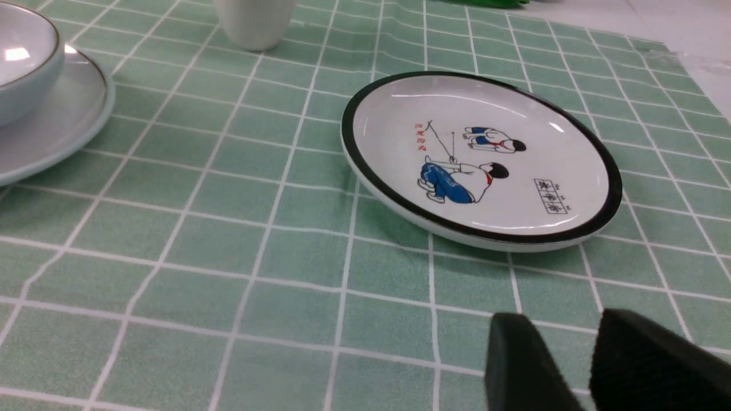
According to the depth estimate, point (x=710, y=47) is 62.9 cm from the camera.
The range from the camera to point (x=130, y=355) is 22.6 cm.
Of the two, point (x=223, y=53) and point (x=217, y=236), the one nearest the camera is point (x=217, y=236).
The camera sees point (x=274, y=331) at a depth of 24.6 cm.
